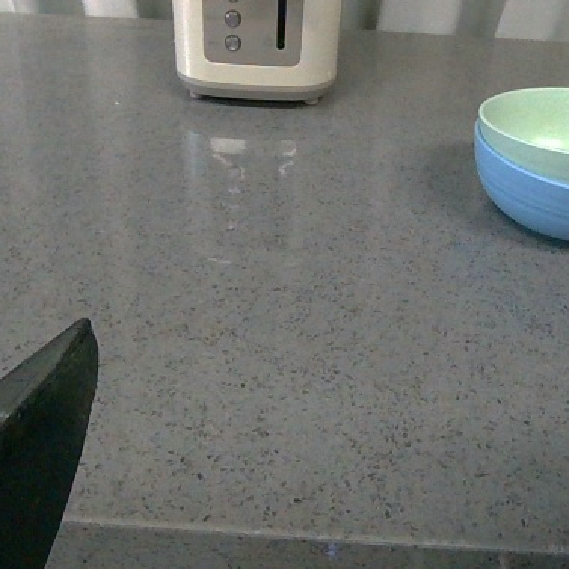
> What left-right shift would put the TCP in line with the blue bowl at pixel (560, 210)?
15.1cm right
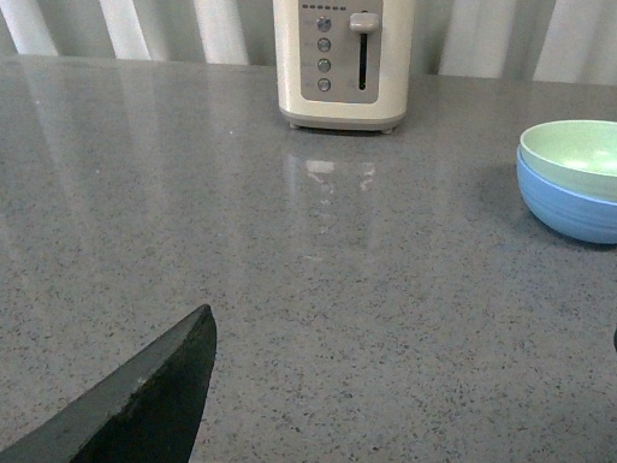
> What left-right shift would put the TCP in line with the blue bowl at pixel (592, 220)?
15.6cm right
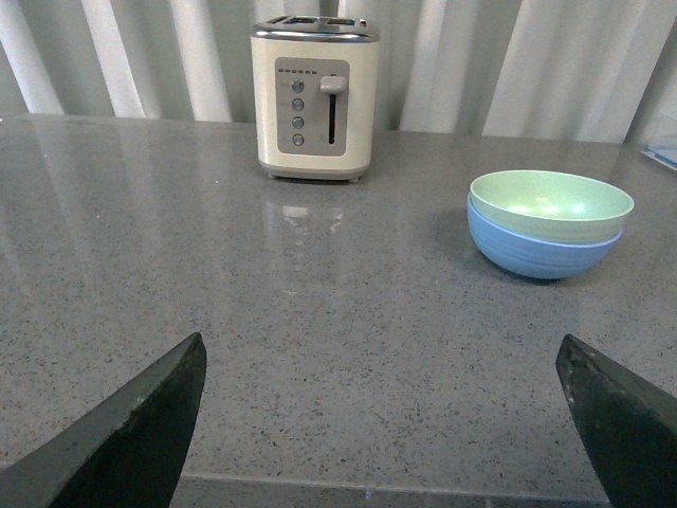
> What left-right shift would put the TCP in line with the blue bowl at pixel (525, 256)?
14.7cm right
